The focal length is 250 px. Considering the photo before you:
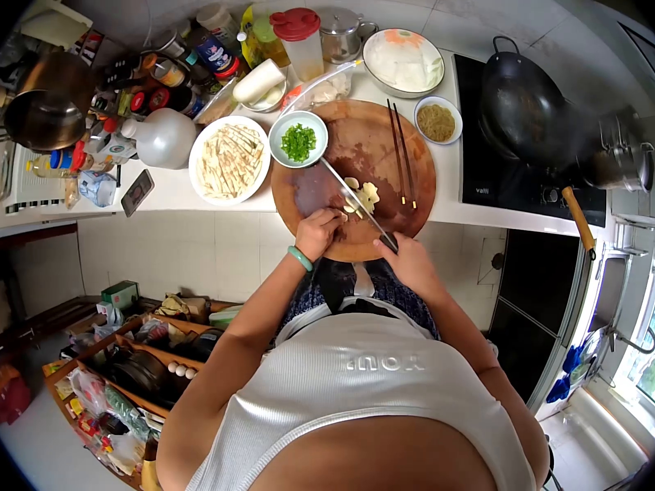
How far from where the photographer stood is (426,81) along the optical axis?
504 millimetres

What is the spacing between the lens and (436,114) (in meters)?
0.51

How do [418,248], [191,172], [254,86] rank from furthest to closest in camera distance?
[191,172] → [254,86] → [418,248]

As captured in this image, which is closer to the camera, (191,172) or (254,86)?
(254,86)

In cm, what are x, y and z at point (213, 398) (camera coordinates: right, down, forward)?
(-11.6, 15.5, 20.2)

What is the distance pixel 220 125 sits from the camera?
0.52 m

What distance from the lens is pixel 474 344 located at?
0.33m

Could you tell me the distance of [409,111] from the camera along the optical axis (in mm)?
510

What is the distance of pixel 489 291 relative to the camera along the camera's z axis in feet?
4.81

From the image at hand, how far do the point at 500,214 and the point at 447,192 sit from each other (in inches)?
7.38

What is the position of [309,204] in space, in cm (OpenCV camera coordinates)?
(-4.1, -9.1, 55.1)

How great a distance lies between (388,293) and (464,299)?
1.40 metres

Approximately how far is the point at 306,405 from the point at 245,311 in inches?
10.29

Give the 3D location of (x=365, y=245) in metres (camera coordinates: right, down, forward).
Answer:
(0.086, -0.001, 0.562)

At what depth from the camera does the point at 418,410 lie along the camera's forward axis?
0.596ft

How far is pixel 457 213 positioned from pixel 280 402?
0.60m

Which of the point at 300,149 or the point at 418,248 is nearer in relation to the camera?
the point at 418,248

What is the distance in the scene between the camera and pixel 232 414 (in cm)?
17.8

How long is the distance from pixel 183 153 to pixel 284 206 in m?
0.30

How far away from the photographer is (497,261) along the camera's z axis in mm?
1431

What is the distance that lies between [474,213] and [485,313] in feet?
4.25

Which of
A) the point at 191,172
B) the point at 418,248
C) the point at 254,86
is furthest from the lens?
the point at 191,172
